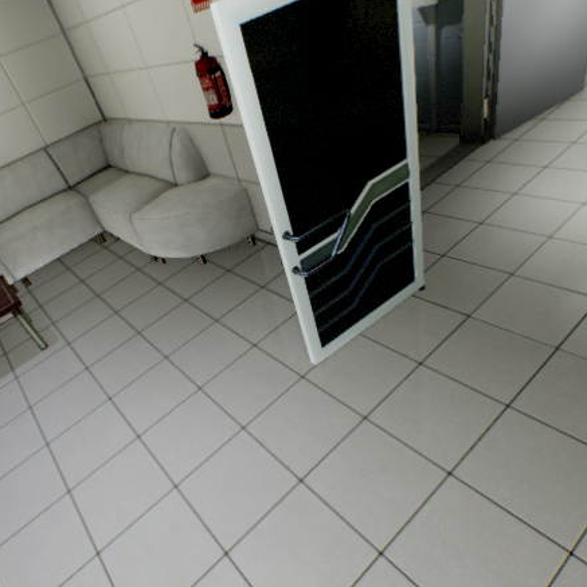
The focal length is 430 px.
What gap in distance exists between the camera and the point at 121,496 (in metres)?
2.29

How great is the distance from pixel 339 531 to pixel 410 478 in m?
0.42

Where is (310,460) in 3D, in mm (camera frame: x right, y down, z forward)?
(80, 891, 2259)

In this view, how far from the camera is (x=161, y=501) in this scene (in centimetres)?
222

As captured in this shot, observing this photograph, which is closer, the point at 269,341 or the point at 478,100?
the point at 269,341

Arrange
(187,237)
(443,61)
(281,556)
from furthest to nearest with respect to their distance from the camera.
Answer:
(443,61)
(187,237)
(281,556)

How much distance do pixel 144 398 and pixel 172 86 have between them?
2.84m

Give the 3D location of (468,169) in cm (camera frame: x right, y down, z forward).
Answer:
(163, -116, 443)

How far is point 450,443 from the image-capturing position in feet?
7.19

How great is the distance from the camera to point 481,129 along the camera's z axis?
4.68 metres

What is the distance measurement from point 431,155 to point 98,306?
3.81 m

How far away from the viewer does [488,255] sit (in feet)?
10.9

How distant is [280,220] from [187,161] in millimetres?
2356

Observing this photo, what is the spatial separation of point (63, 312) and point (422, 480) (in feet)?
11.8

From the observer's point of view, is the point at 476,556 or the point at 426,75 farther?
the point at 426,75

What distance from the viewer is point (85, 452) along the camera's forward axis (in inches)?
102

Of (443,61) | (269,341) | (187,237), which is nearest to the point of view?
(269,341)

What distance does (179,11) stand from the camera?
330 cm

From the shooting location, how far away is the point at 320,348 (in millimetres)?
2744

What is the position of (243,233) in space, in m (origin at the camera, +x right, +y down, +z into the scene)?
(-0.49, -0.55, 4.04)

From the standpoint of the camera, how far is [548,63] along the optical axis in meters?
4.69

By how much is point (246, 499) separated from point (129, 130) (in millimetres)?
4221

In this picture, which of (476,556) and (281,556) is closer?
(476,556)
